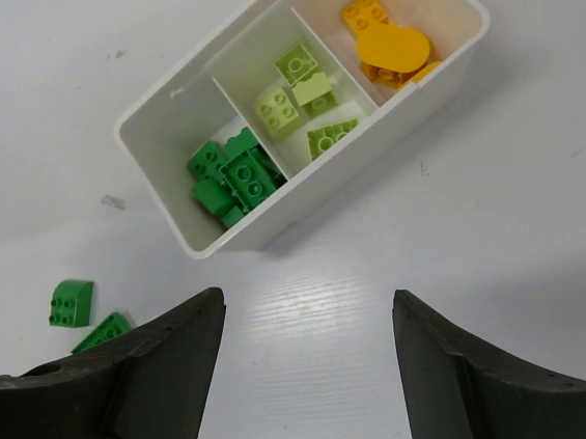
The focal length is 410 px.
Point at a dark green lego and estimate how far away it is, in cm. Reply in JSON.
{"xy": [72, 296], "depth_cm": 40.6}
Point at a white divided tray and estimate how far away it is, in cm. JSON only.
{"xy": [203, 101], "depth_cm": 35.8}
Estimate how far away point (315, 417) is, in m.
0.356
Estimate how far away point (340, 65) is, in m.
0.313
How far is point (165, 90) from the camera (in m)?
0.325
